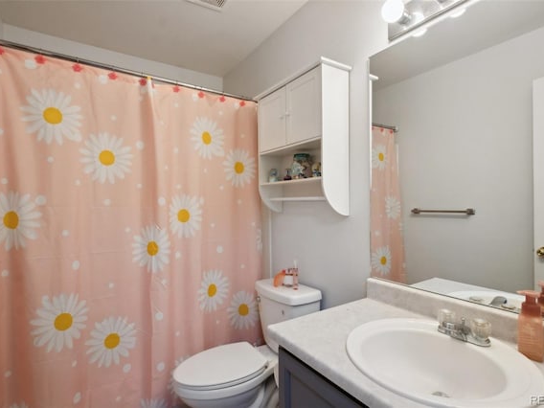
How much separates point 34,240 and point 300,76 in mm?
1449

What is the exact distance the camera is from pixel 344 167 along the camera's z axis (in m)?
1.33

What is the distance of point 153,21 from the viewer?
1.82 meters

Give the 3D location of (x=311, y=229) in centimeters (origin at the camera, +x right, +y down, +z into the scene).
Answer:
(23, 15, 159)

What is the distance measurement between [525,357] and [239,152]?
1608 millimetres

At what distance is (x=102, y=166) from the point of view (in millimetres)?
1437

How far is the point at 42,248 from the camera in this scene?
4.31 ft

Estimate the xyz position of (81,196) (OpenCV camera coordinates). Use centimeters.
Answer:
(-92, -4, 139)

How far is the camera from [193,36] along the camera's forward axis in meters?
1.98

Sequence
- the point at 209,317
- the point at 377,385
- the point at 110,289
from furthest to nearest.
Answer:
the point at 209,317, the point at 110,289, the point at 377,385

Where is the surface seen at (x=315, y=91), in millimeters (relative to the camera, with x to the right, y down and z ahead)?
(207, -528, 1293)

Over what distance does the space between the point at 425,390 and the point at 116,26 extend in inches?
98.7

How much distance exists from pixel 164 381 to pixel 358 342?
1236 millimetres

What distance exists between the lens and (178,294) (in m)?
1.60

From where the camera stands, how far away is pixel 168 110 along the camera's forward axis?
1599 mm

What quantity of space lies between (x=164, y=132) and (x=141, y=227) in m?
0.54

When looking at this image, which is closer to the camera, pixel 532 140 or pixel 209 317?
pixel 532 140

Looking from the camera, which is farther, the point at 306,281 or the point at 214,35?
the point at 214,35

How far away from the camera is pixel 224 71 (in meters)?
2.52

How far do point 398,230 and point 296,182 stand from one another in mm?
595

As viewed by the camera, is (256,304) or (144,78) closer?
(144,78)

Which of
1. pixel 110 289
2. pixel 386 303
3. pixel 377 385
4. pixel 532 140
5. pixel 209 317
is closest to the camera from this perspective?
pixel 377 385

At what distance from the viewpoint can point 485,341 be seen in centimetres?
77
